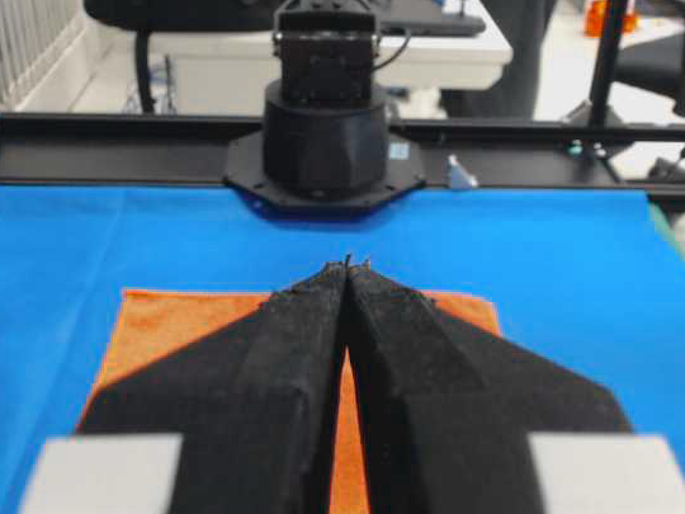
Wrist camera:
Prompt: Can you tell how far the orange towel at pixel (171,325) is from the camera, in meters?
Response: I'd estimate 0.622 meters.

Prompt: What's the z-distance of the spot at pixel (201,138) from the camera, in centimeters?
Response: Approximately 94.2 centimeters.

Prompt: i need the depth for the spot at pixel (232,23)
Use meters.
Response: Roughly 1.318 meters from the viewpoint.

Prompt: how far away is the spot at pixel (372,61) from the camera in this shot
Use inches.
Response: Maybe 28.4 inches.

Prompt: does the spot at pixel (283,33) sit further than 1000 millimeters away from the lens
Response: no

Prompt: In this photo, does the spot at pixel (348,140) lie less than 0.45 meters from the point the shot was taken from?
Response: no

